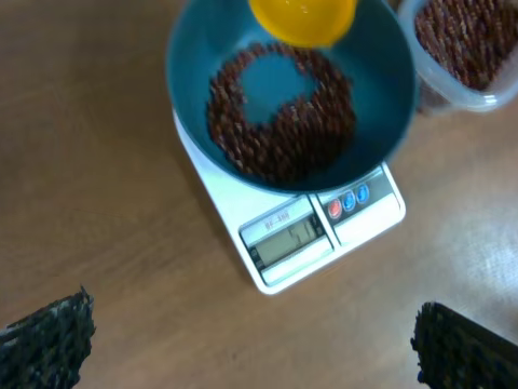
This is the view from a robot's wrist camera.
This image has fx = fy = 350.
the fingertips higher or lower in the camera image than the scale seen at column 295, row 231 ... lower
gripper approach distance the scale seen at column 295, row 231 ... 18.4 cm
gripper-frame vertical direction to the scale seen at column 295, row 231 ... down
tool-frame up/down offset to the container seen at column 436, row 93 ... up by 1.8 cm
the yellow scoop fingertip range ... 19.7 cm
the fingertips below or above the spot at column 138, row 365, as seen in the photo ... above
